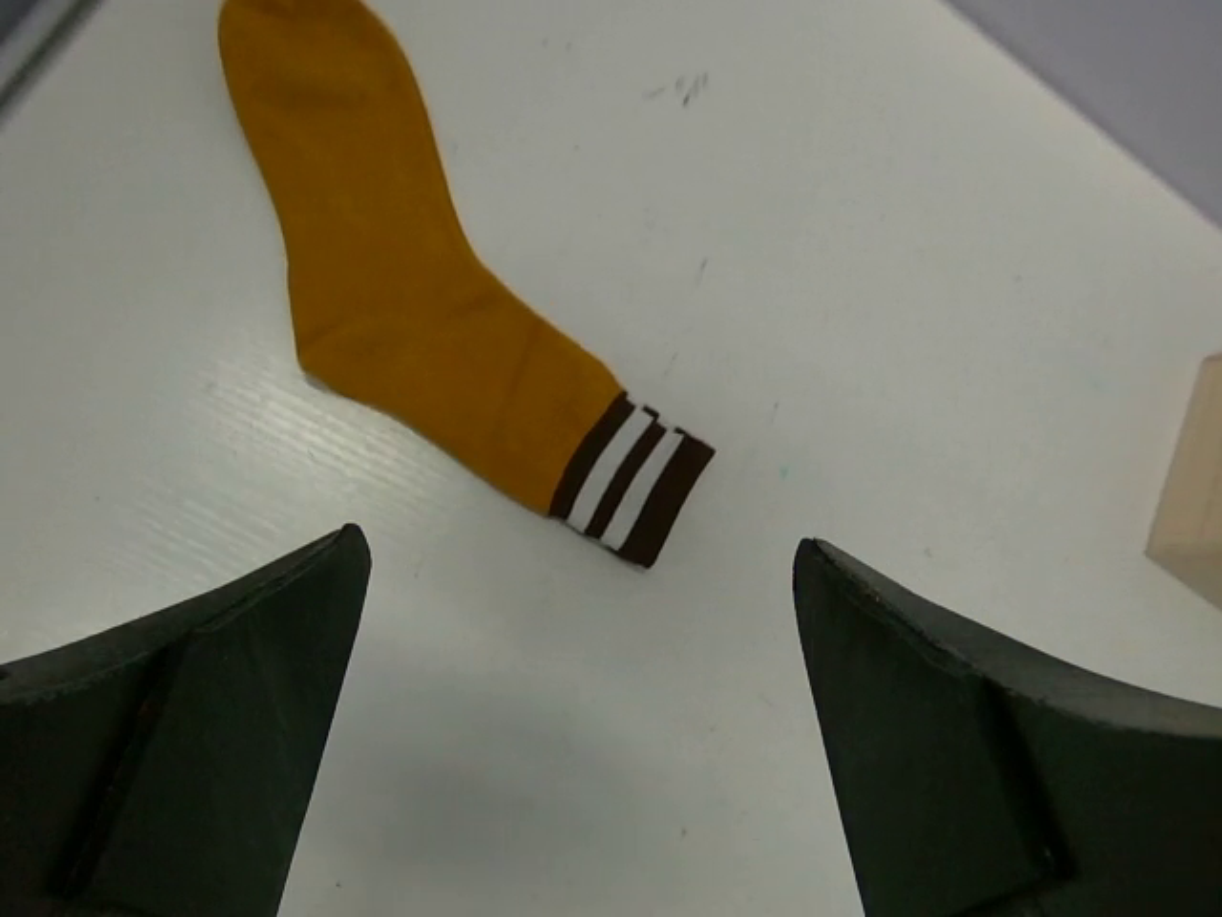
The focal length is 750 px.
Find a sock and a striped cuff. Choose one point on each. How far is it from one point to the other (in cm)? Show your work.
Sock: pixel (409, 329), depth ≈ 34.7 cm
Striped cuff: pixel (634, 469), depth ≈ 37.5 cm
Offset across the image ≈ 12.4 cm
Depth offset = 37.5 - 34.7 = 2.8 cm
Distance = √(offset across the image² + depth offset²) = √(12.4² + 2.8²) = 12.7 cm
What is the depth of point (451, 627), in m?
0.343
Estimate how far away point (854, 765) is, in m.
0.114
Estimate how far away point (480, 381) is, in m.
0.355
